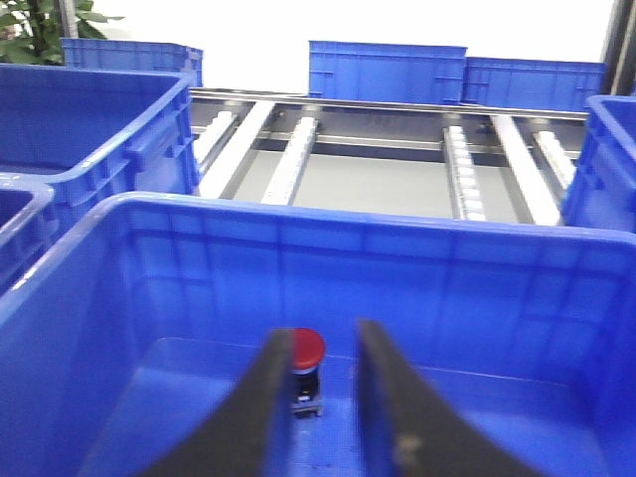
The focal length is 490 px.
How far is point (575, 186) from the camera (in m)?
0.654
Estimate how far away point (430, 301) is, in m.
0.413
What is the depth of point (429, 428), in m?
0.071
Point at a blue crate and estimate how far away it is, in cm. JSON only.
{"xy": [144, 313], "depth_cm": 45.5}
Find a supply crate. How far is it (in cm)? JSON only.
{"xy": [93, 134], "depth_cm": 74.4}
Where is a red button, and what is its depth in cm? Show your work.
Position in the image: (310, 347)
Endpoints: (310, 329), (310, 367)
Size in pixels = 367 - 329 = 38 px
Physical size ≈ 3.1 cm
Distance = focal length × physical size / size in pixels = 490 × 3.1 / 38 = 40.0 cm
